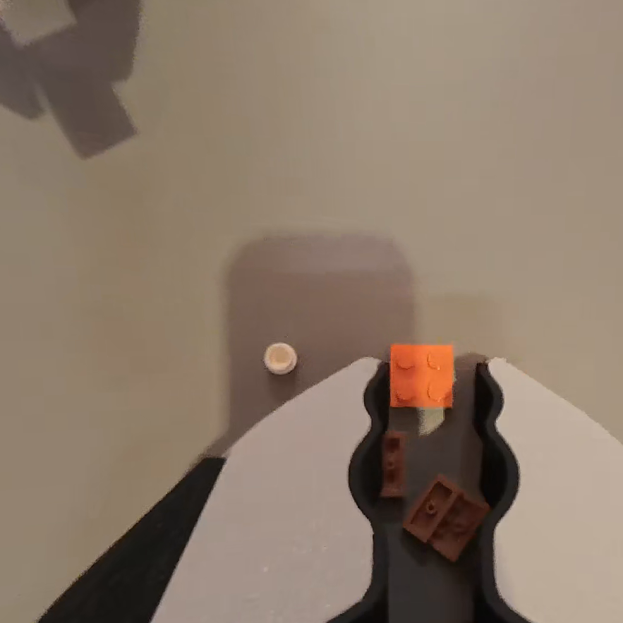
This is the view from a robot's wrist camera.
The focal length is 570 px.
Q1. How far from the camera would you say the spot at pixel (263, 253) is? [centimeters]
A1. 16.0 cm or so.

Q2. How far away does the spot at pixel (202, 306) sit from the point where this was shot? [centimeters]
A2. Depth: 15.9 cm.

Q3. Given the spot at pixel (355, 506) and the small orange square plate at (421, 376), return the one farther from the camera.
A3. The small orange square plate at (421, 376) is the farther one.

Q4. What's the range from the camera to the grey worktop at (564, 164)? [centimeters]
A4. Its depth is about 15.2 cm.

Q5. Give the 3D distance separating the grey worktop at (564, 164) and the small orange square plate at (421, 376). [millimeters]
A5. 70 mm

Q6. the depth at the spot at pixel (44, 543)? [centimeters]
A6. Roughly 15.3 cm.

